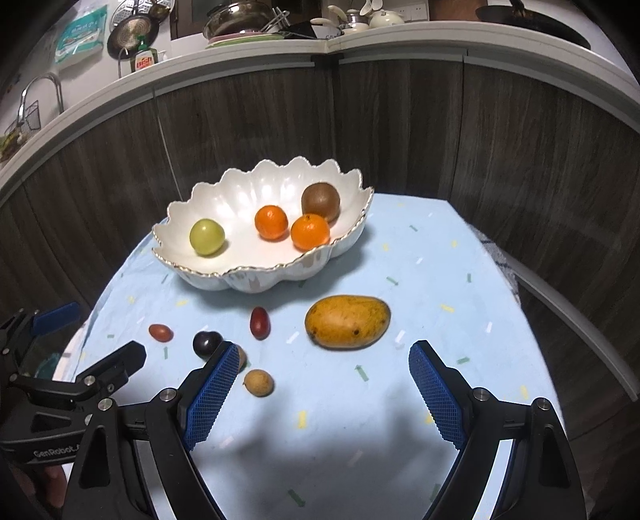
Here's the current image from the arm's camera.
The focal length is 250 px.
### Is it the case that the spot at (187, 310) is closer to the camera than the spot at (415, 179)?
Yep

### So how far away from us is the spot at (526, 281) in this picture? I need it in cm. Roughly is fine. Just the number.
33

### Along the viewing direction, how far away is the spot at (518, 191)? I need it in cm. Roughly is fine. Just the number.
28

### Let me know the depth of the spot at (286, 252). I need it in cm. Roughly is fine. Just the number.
30

